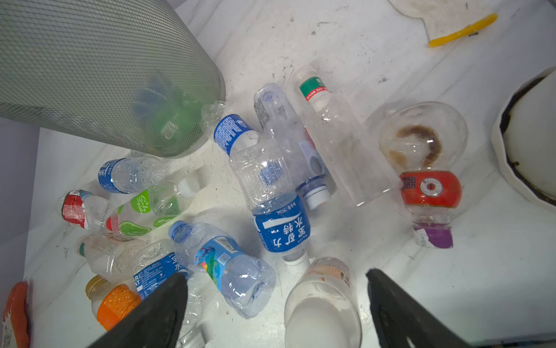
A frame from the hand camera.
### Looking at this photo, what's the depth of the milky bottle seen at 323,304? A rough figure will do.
5 inches

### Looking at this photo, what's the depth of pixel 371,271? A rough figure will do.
4 inches

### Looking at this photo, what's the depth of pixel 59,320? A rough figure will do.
17 inches

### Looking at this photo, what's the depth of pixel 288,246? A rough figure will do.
9 inches

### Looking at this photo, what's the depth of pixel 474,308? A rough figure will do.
8 inches

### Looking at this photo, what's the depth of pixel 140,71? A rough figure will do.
9 inches

